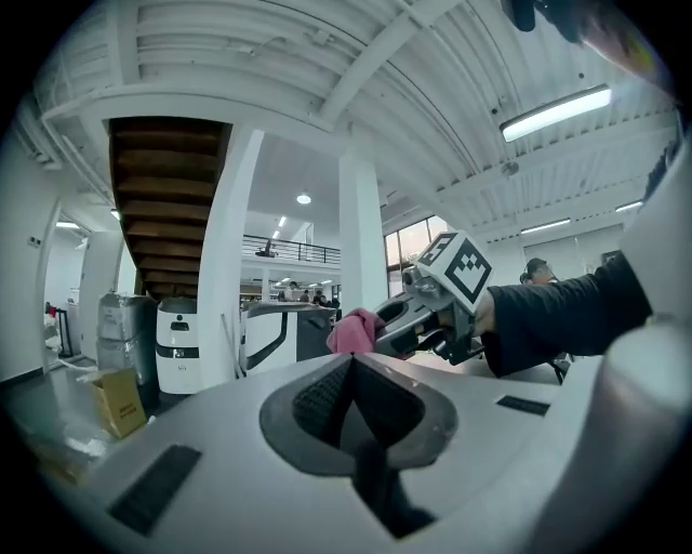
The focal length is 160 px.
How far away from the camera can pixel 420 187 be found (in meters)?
1.86

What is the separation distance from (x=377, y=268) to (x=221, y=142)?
5.783 feet

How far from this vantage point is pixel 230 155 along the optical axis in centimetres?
82.8

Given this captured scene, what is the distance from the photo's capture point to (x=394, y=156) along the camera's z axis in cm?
153.6

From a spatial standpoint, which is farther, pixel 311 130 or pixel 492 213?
pixel 492 213

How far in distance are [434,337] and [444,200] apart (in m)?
2.78

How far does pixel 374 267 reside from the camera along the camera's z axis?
1084 mm

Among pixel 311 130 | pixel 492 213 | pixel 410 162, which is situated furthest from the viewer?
pixel 492 213

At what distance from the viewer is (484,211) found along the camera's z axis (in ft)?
8.65

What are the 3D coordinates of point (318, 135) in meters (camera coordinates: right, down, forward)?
(-0.265, -1.154, 1.114)

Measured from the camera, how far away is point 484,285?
15.8 cm

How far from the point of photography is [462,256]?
0.16 metres

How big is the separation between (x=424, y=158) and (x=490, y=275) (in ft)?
7.01

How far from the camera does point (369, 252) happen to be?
1.08 metres

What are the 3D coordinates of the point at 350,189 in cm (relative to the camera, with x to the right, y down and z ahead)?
(0.5, -65.2, 118.5)

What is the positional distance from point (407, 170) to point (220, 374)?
2488 millimetres

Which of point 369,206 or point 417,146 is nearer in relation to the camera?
point 369,206

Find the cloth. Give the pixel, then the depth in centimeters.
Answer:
[355,330], 16.5 centimeters
